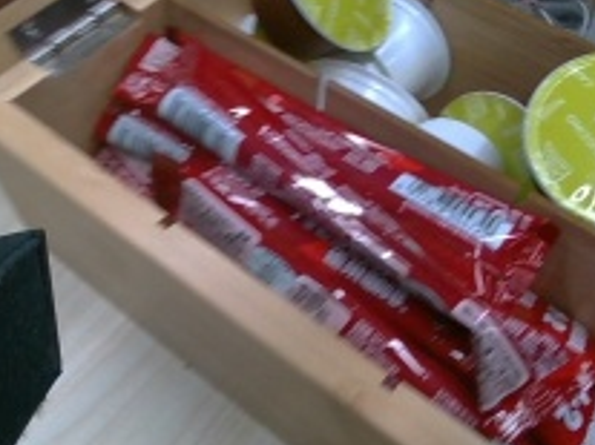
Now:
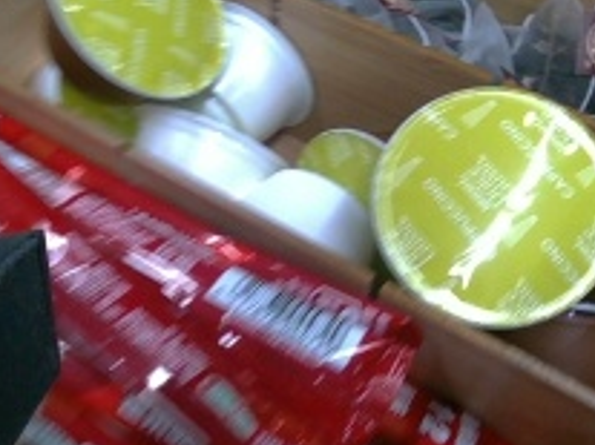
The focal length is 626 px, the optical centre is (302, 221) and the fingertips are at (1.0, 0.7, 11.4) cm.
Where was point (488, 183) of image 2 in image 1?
out of view
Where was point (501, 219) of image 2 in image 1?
out of view
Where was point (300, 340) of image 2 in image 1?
[463, 225]
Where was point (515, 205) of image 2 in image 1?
out of view
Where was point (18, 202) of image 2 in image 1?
[249, 104]
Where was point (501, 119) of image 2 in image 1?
out of view
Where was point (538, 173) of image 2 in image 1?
out of view
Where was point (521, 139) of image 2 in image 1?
out of view
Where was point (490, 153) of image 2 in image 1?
out of view
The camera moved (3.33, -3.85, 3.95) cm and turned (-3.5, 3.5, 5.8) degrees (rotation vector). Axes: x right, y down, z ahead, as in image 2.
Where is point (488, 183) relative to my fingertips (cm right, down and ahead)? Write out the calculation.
Match in image 1: out of view, so can't triangulate
Depth ≈ 13.8 cm
Right of the camera = (x - centre x) * depth / focal length = (488 - 302) * 13.8 / 626 = 4.1 cm
Down from the camera = (y - centre y) * depth / focal length = (183 - 221) * 13.8 / 626 = -0.8 cm
From the fingertips = (right, down, depth) - fingertips = (4.1, -0.8, 13.8) - (1.0, 0.7, 11.4) = (3.1, -1.5, 2.4) cm
Between the fingers? no
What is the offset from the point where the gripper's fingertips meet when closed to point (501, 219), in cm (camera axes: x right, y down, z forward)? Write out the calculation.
Match in image 1: out of view, so can't triangulate
Depth ≈ 13.6 cm
Right of the camera = (x - centre x) * depth / focal length = (501 - 302) * 13.6 / 626 = 4.3 cm
Down from the camera = (y - centre y) * depth / focal length = (219 - 221) * 13.6 / 626 = 0.0 cm
From the fingertips = (right, down, depth) - fingertips = (4.3, 0.0, 13.6) - (1.0, 0.7, 11.4) = (3.3, -0.7, 2.2) cm
Between the fingers? no
